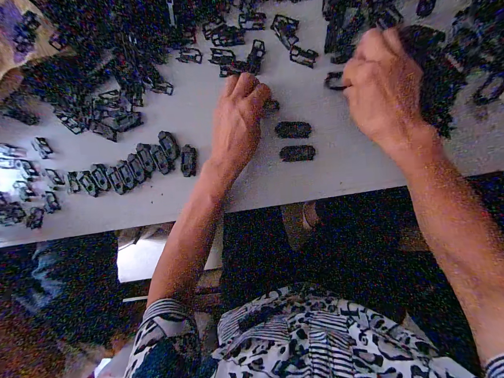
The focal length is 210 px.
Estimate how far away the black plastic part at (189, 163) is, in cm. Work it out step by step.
Edges: (188, 144), (188, 177)
Physical size ≈ 5.3 cm
Size in pixels = 177 - 144 = 33 px
Distance = focal length * physical size / size in pixels = 210 * 5.3 / 33 = 33.7 cm
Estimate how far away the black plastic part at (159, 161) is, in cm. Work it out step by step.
Edges: (153, 144), (166, 174)
Physical size ≈ 5.3 cm
Size in pixels = sqrt((166 - 153)^2 + (174 - 144)^2) = 33 px
Distance = focal length * physical size / size in pixels = 210 * 5.3 / 33 = 33.7 cm
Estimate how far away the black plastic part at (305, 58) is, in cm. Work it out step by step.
Edges: (289, 51), (316, 60)
Physical size ≈ 4.1 cm
Size in pixels = sqrt((316 - 289)^2 + (60 - 51)^2) = 28 px
Distance = focal length * physical size / size in pixels = 210 * 4.1 / 28 = 30.7 cm
